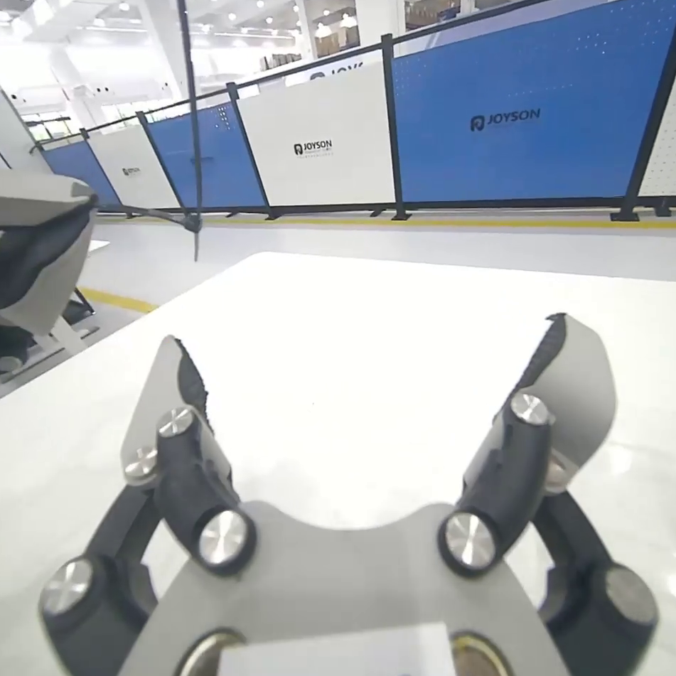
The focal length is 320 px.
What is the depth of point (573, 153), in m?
1.541
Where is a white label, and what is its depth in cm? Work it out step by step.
Location: (401, 669)
Endpoints: (219, 668), (453, 668)
Size in pixels = 453 - 219 = 234 px
True size ≈ 3.2 cm
Depth = focal length × true size / size in pixels = 320 × 3.2 / 234 = 4.4 cm
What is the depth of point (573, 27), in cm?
130.9
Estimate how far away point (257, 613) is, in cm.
4.9
